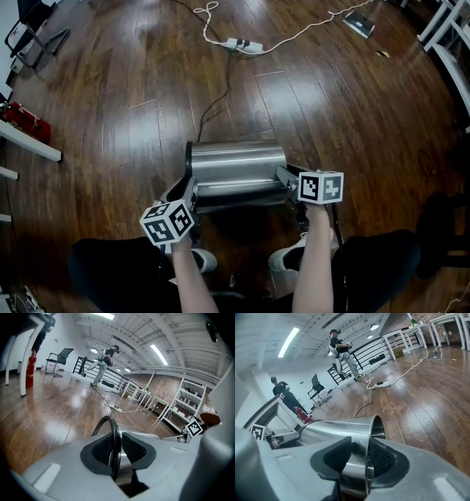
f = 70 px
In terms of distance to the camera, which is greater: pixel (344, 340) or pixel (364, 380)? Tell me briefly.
Pixel (344, 340) is further.
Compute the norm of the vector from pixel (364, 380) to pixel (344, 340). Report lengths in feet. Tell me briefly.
18.9 ft or so.
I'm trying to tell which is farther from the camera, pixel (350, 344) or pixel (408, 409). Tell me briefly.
Pixel (350, 344) is the farther one.
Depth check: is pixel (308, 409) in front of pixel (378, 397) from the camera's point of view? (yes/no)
no
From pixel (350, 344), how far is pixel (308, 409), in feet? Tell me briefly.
Just about 9.7 ft.
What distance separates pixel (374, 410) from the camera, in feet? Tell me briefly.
Maybe 1.6 ft.
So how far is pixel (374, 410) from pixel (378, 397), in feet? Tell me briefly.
About 0.6 ft.
